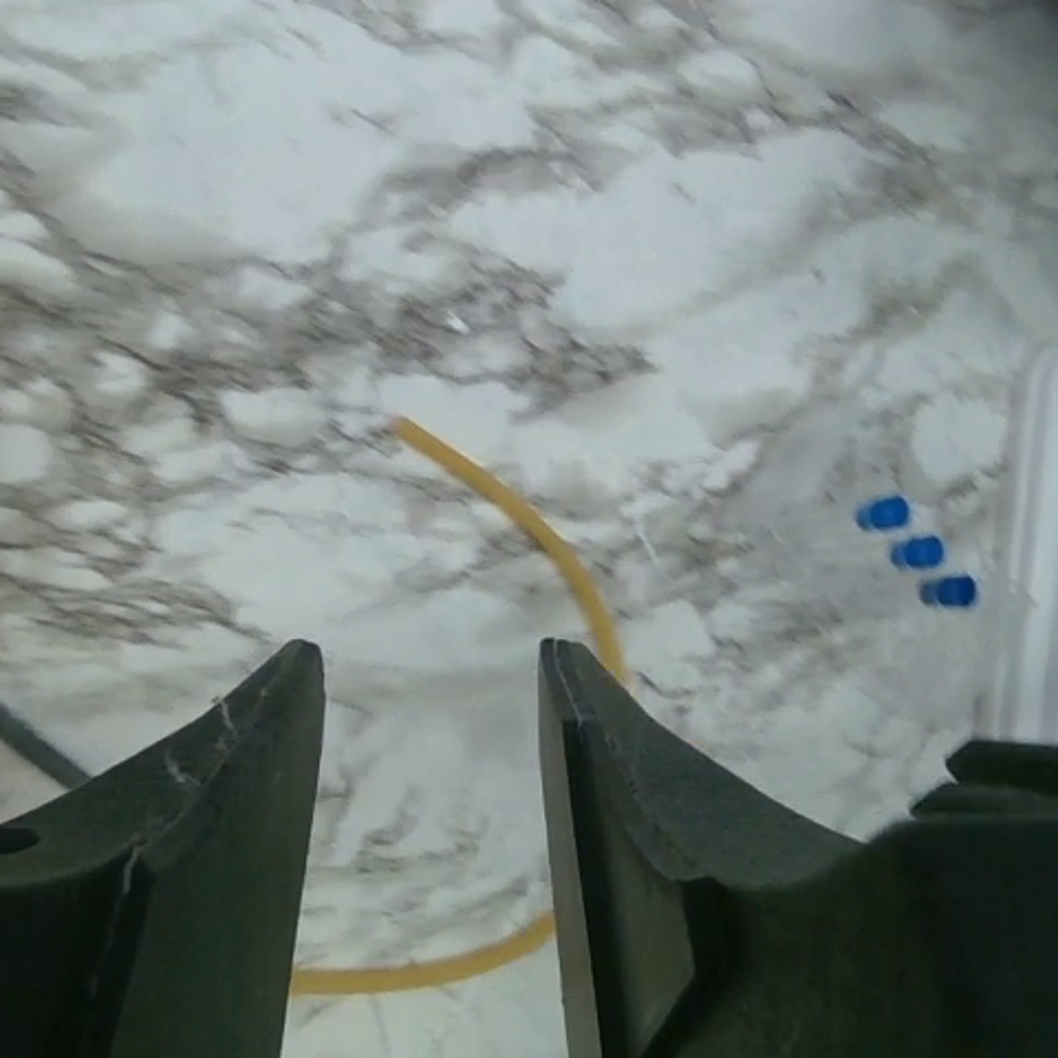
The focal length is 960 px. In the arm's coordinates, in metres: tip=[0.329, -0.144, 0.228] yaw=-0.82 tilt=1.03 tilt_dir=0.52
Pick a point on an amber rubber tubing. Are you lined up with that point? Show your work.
Amber rubber tubing: pixel (417, 975)
Going straight down, the gripper lands at: (252, 657)
Offset right in the picture ≈ 0.064 m
Offset up in the picture ≈ -0.122 m
Picture right, in the arm's axes = (cos(yaw), sin(yaw)) = (cos(-0.82), sin(-0.82)) = (0.682, -0.731)
Picture up, in the arm's axes = (-sin(yaw), cos(yaw)) = (0.731, 0.682)
Move = offset right × picture right + offset up × picture up = 0.064 × (0.682, -0.731) + (-0.122) × (0.731, 0.682) = (-0.046, -0.130) m
Goal = tip + move = (0.329, -0.144) + (-0.046, -0.130) = (0.283, -0.274) m
Distance to move = √((-0.046)² + (-0.130)²) = 0.138 m
Lined up (within 0.02 m)? 0.138 ≥ 0.02, so no
